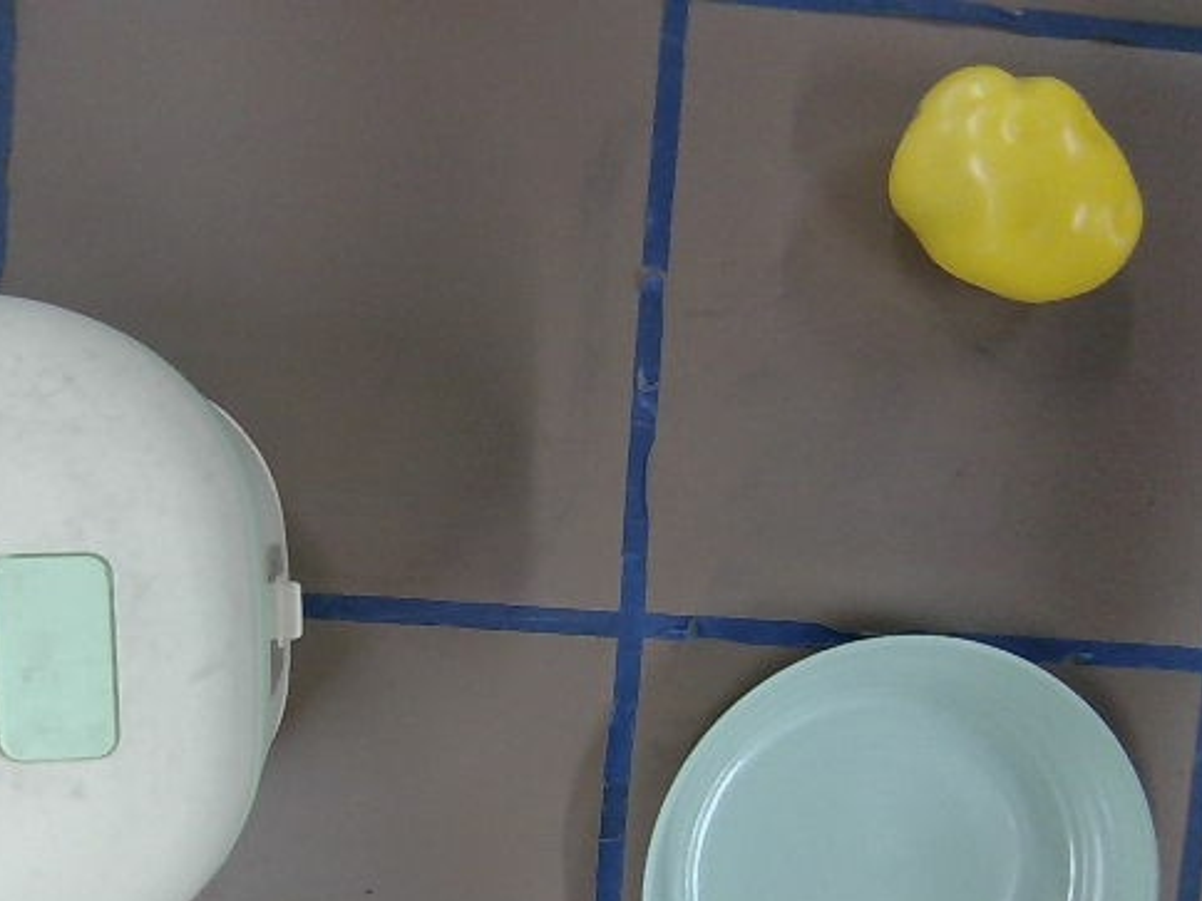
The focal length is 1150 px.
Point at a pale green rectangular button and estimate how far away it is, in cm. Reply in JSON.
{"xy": [53, 634], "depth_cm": 24.6}
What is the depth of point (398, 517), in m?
0.434
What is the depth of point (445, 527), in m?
0.435
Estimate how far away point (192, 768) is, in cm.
25.7
